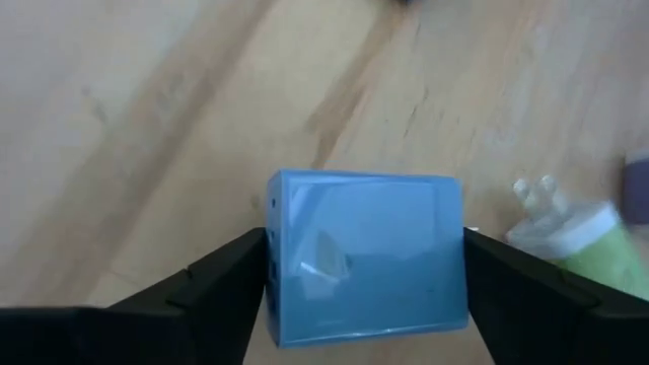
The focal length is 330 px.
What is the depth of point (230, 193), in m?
0.11
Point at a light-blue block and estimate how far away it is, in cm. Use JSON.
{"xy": [360, 252], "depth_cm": 8.2}
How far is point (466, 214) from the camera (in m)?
0.13
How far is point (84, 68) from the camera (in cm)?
11.2
